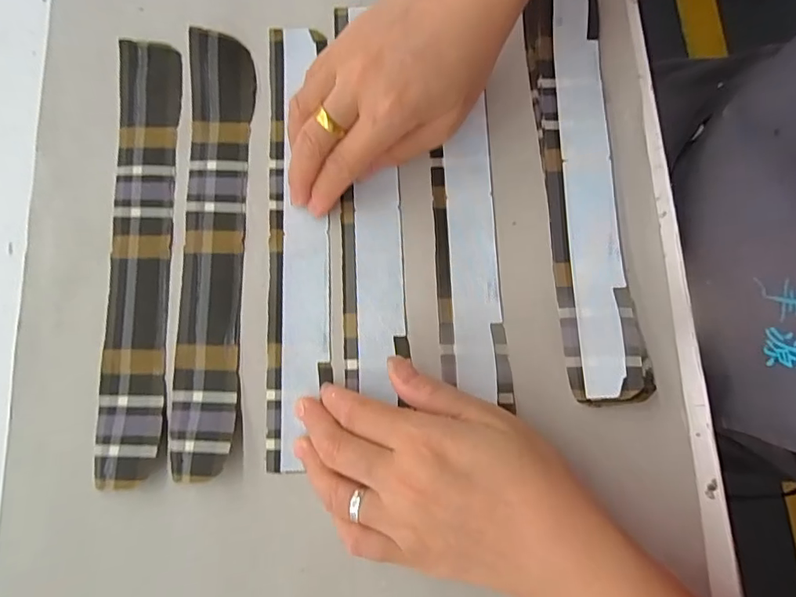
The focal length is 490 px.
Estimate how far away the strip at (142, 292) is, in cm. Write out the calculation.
Edges: (154, 42), (125, 486)
Physical span ≈ 25.7 cm
Span in pixels = √((154 - 125)² + (486 - 42)²) = 445 px
Distance from the camera = focal length × physical span / span in pixels = 490 × 25.7 / 445 = 28.3 cm
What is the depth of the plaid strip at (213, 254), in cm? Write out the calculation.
Edges: (224, 34), (201, 478)
Physical span ≈ 25.5 cm
Span in pixels = √((224 - 201)² + (478 - 34)²) = 445 px
Distance from the camera = focal length × physical span / span in pixels = 490 × 25.5 / 445 = 28.1 cm
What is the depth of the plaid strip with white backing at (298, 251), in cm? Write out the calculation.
Edges: (303, 29), (298, 471)
Physical span ≈ 25.7 cm
Span in pixels = √((303 - 298)² + (471 - 29)²) = 442 px
Distance from the camera = focal length × physical span / span in pixels = 490 × 25.7 / 442 = 28.5 cm
